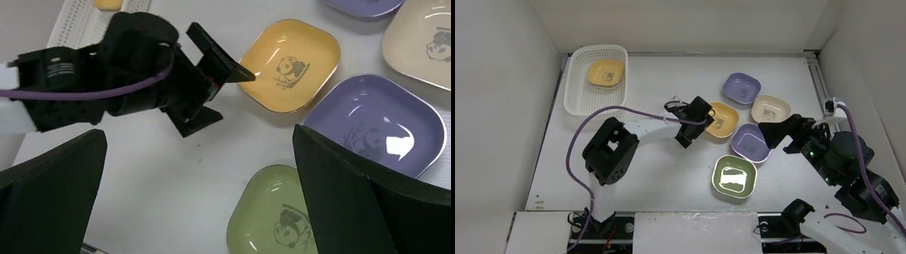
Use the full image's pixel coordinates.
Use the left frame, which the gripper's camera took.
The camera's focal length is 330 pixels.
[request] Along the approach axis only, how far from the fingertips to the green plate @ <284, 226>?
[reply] 2.2 inches
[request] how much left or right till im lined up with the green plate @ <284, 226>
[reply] 4.0 inches to the right
